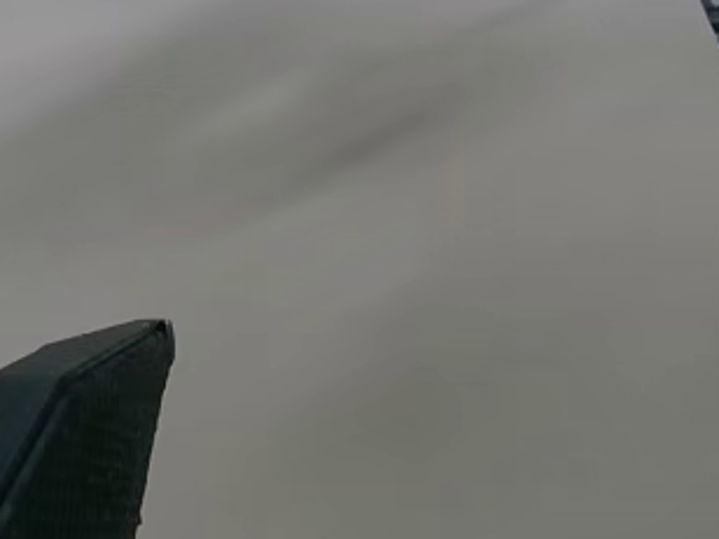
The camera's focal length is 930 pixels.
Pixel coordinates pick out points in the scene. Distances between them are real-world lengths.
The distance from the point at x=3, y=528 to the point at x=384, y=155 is 23cm.
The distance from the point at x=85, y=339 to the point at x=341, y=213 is 17cm.
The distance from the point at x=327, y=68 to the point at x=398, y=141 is 6cm.
